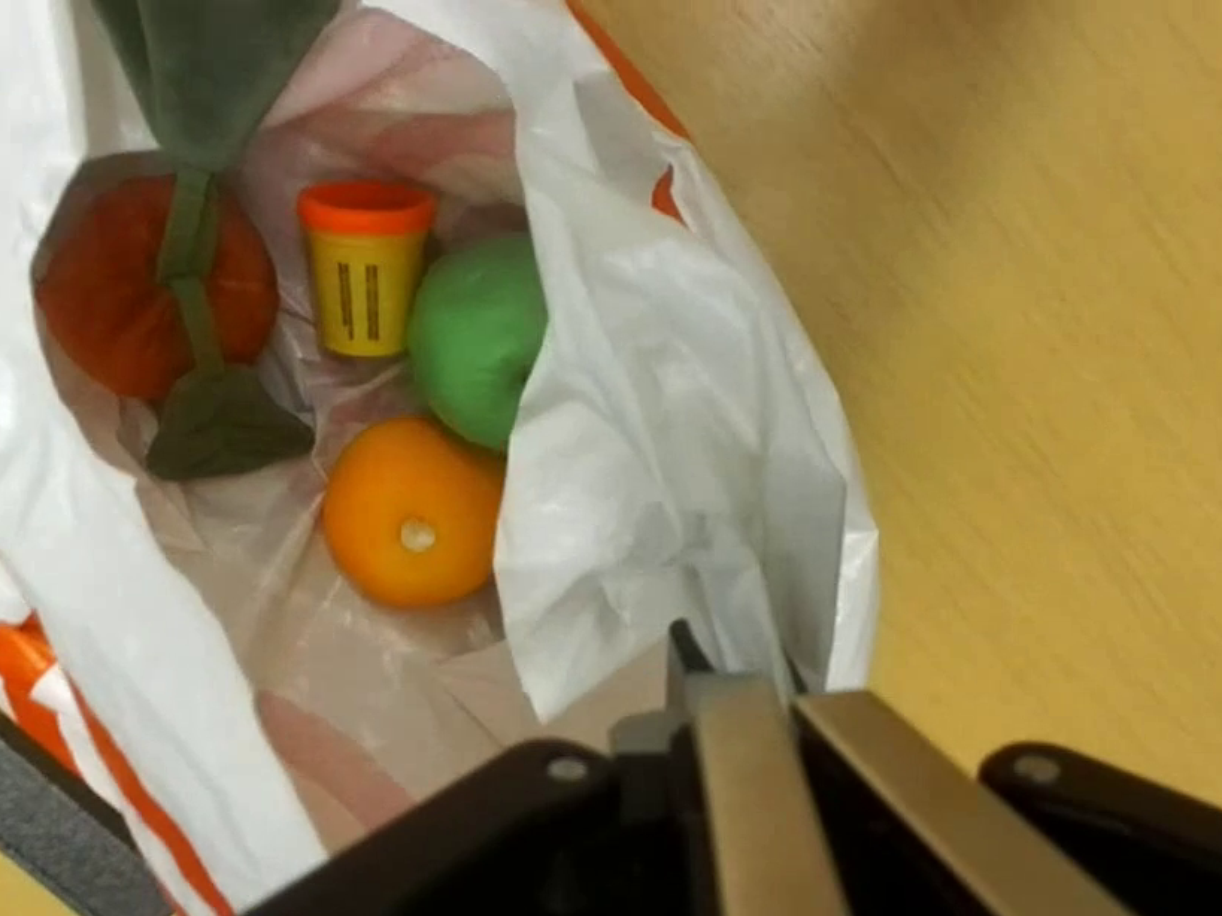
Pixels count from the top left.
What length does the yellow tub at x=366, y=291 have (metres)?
0.06m.
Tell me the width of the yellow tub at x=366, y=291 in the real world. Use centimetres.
4cm.
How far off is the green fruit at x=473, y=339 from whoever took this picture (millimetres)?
366mm.
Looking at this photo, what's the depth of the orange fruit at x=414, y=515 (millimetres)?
404mm.
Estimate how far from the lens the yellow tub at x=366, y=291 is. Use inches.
15in.
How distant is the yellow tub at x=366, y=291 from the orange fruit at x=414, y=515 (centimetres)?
8cm.
